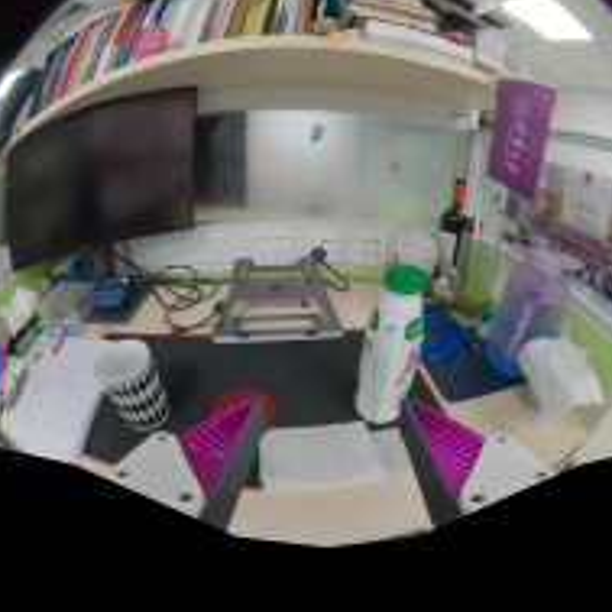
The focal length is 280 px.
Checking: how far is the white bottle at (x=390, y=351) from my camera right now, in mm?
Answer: 266
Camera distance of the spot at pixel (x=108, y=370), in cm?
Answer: 27.2
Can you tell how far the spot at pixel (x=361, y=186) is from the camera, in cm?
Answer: 62.2
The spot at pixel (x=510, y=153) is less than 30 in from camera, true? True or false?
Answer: True
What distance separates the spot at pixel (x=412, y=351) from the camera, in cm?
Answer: 26.9
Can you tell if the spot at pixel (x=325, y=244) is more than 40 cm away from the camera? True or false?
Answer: True
